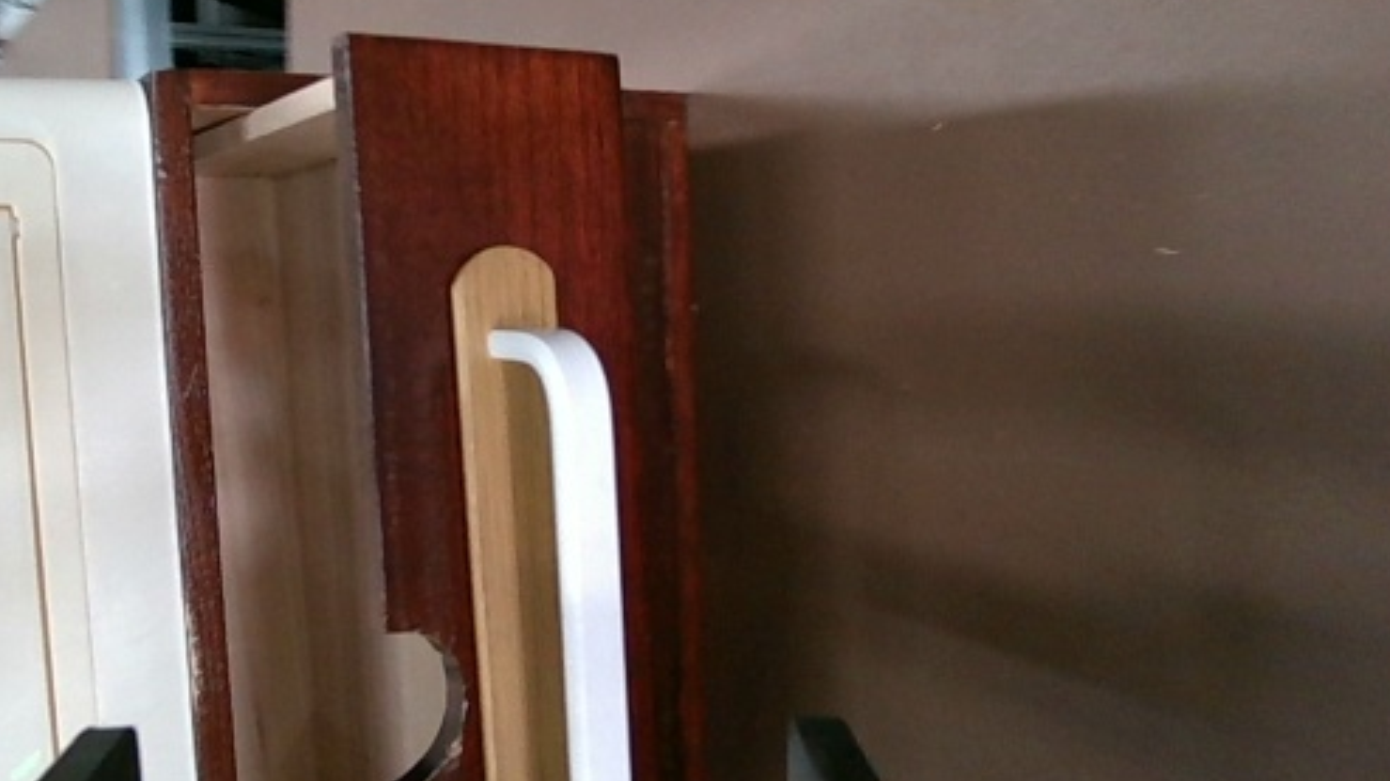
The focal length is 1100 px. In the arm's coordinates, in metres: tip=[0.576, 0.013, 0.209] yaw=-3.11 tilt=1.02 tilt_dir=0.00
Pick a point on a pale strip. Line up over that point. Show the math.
Pale strip: at (511, 601)
Spot straight below the gripper: (1182, 479)
Offset right in the picture ≈ -0.081 m
Offset up in the picture ≈ -0.025 m
Picture right, in the arm's axes = (cos(yaw), sin(yaw)) = (cos(-3.11), sin(-3.11)) = (-1.000, -0.032)
Picture up, in the arm's axes = (-sin(yaw), cos(yaw)) = (0.032, -1.000)
Move = offset right × picture right + offset up × picture up = -0.081 × (-1.000, -0.032) + (-0.025) × (0.032, -1.000) = (0.080, 0.028) m
Goal = tip + move = (0.576, 0.013) + (0.080, 0.028) = (0.656, 0.041) m
Length of the move = √(0.080² + 0.028²) = 0.085 m
Lined up already (within 0.02 m)? 0.085 ≥ 0.02, so no
